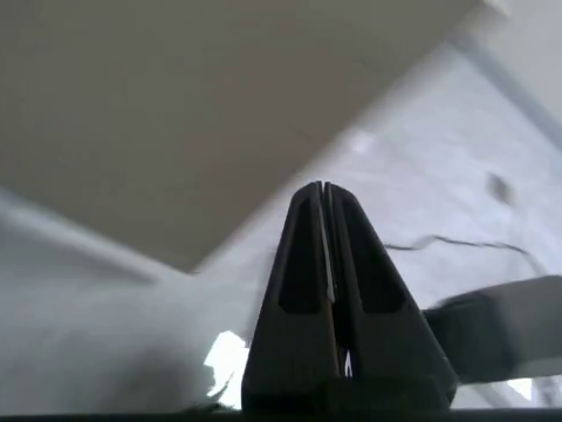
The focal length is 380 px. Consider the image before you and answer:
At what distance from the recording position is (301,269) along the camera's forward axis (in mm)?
78

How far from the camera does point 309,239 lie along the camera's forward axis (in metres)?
0.083

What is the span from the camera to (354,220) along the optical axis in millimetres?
87

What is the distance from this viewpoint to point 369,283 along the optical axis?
7.5 cm
